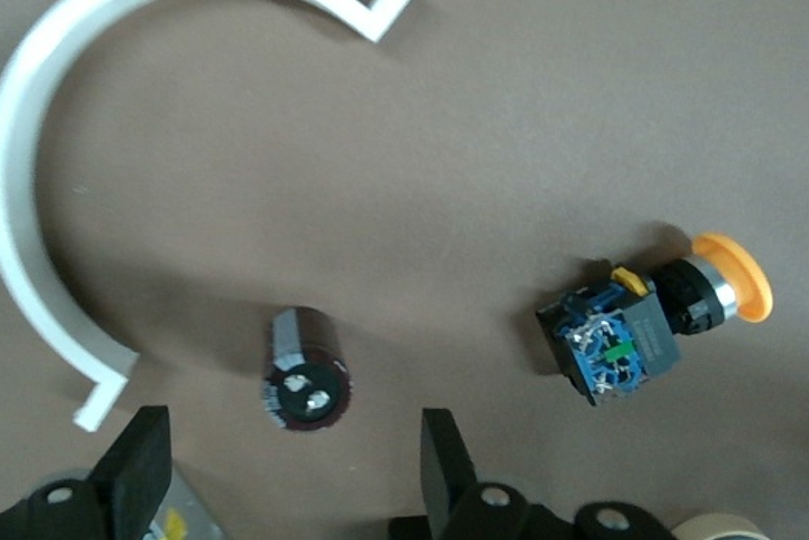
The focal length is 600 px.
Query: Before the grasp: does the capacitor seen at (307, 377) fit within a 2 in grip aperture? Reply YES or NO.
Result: YES
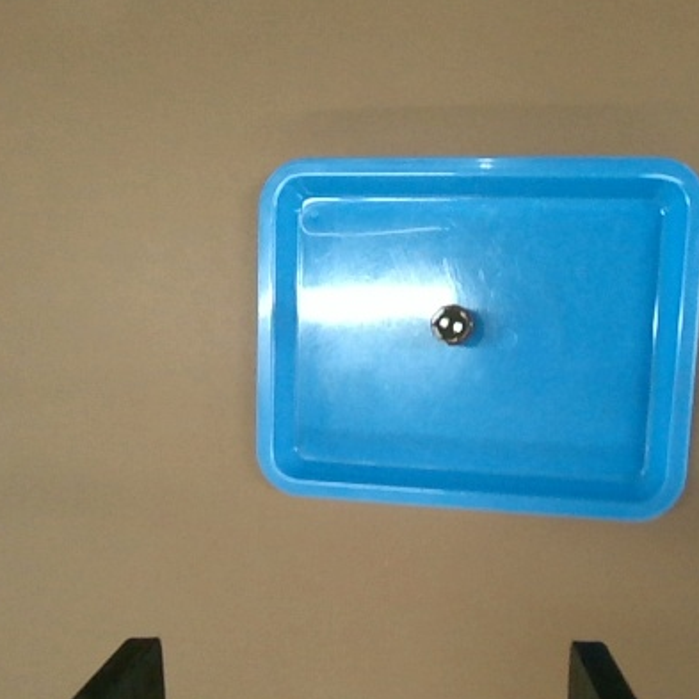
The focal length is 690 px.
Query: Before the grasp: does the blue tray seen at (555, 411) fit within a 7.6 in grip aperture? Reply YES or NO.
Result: NO
